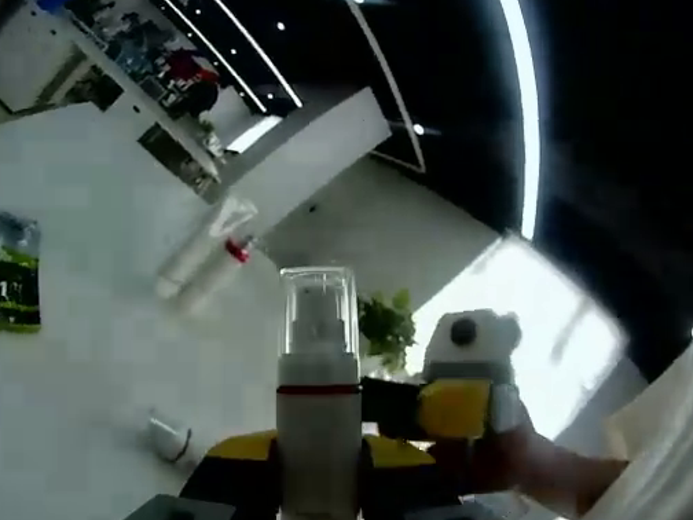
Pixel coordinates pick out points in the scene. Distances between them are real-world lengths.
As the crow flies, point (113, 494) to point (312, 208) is 12.5 ft.
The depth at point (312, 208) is 12.5 ft.
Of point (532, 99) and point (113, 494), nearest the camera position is point (113, 494).
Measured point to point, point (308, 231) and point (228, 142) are 10.3 ft apart.
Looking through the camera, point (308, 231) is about 11.8 ft away.
